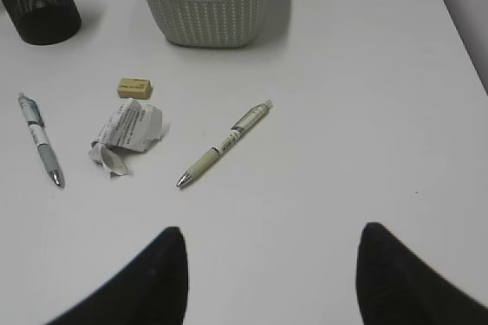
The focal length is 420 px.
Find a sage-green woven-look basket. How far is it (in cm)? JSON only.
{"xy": [217, 12], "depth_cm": 48.3}
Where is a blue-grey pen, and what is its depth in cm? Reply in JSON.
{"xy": [29, 107], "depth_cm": 45.3}
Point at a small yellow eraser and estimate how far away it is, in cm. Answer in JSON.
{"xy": [132, 87], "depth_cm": 47.4}
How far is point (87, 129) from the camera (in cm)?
44.7
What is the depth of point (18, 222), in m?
0.378
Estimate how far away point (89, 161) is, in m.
0.422
